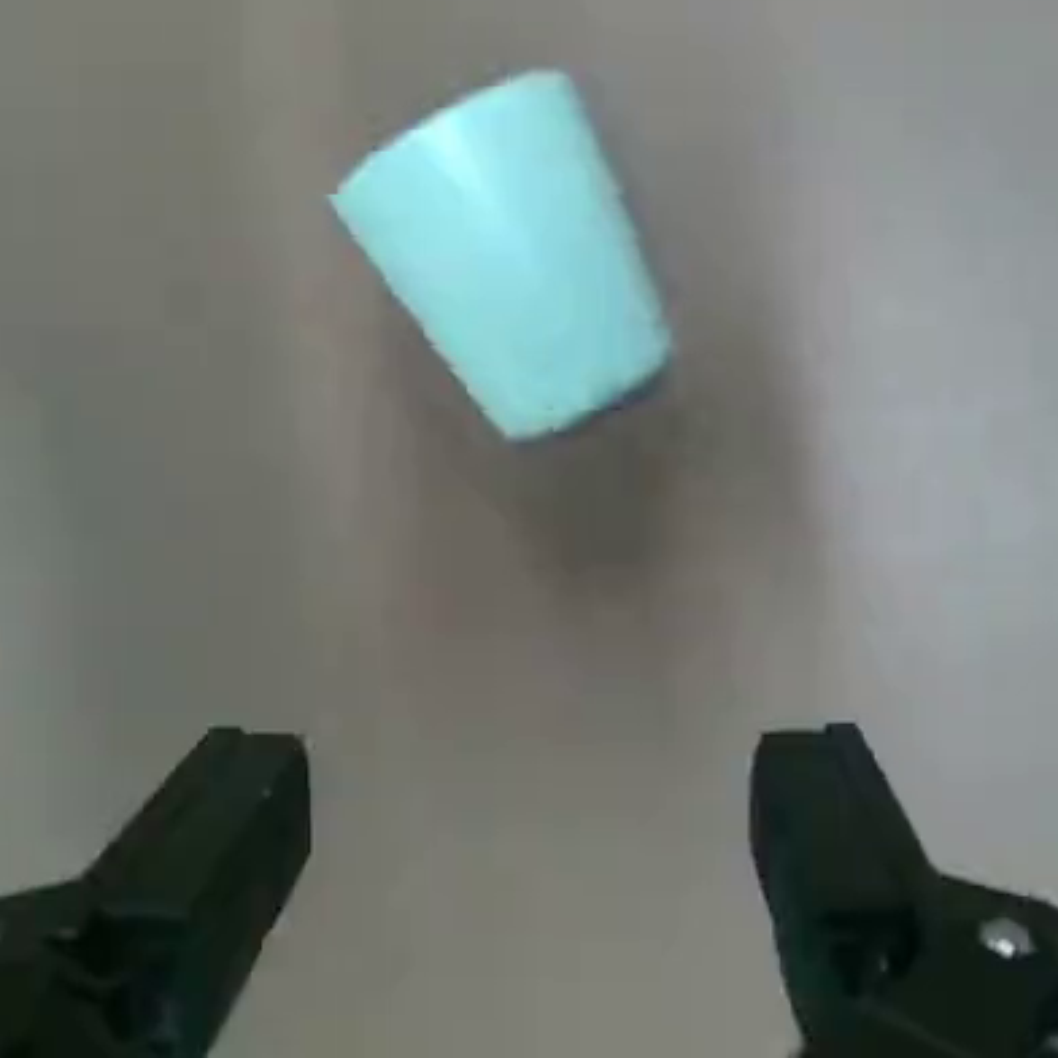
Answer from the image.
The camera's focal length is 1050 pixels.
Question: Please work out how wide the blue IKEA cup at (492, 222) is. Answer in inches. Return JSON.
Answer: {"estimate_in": 2.5}

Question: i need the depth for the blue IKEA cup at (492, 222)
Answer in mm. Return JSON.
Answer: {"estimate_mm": 267}

